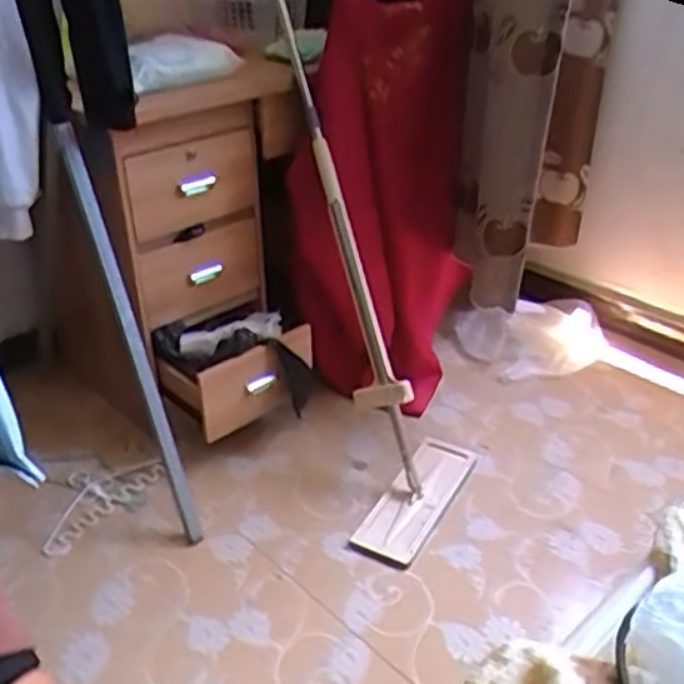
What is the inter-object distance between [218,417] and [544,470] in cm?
63.9

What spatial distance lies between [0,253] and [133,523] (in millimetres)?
594

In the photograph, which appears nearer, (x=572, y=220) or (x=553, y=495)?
(x=553, y=495)

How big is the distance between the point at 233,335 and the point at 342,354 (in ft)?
0.698

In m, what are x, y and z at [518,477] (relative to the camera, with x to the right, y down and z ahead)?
(0.337, 0.258, 1.492)

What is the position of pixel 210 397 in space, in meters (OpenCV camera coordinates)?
(-0.247, 0.103, 1.464)

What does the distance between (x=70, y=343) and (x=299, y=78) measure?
78.0cm

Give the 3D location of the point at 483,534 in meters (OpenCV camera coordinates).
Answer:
(0.252, 0.344, 1.395)

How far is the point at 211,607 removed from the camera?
1.300 m

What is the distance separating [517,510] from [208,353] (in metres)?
0.646

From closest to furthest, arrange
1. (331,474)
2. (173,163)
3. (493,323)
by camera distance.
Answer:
(173,163)
(331,474)
(493,323)

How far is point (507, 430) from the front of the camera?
1.645 metres

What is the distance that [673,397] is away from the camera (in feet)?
5.494

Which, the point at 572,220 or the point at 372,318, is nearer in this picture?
the point at 372,318

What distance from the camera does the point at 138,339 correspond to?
1.302m

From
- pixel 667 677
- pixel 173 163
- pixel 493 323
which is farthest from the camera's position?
pixel 493 323

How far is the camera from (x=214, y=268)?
1.465 meters

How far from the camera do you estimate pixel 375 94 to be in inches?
54.89

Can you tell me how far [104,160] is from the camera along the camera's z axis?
1238mm

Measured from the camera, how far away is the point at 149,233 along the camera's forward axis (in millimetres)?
1397

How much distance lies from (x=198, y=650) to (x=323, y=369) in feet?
1.875

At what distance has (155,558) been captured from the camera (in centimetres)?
138.0

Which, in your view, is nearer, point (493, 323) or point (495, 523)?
point (495, 523)
